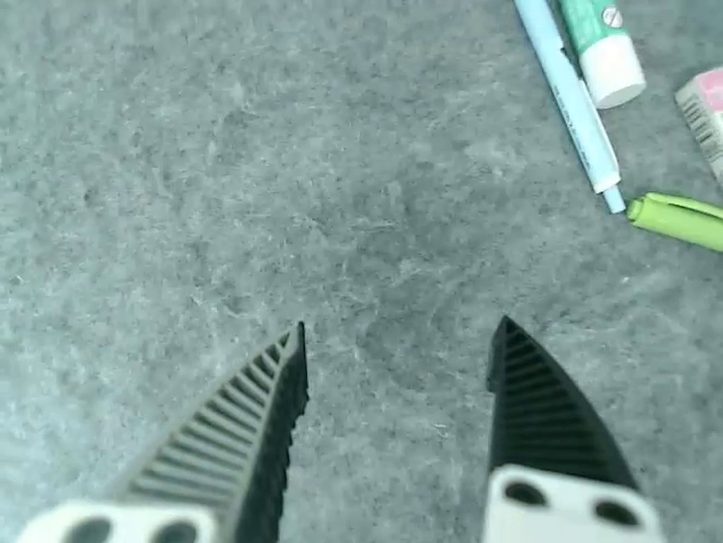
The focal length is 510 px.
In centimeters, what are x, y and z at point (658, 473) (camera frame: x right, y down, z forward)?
(10.7, 7.1, 18.3)

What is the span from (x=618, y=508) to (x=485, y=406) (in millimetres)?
118

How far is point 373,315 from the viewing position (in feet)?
0.645

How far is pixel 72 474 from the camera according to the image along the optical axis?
0.620ft

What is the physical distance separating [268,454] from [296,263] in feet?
0.374

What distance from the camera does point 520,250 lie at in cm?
20.0

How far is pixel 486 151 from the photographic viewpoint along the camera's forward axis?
0.208 metres

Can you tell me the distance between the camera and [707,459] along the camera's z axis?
184 millimetres

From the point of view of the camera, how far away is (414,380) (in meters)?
0.192

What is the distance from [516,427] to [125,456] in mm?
156

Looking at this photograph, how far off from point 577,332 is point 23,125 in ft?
0.791

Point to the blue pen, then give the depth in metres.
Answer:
(577, 102), 0.206 metres

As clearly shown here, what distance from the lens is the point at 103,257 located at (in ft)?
0.668

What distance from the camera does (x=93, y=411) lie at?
193mm

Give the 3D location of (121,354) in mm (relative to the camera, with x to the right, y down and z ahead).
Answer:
(-91, 31, 196)
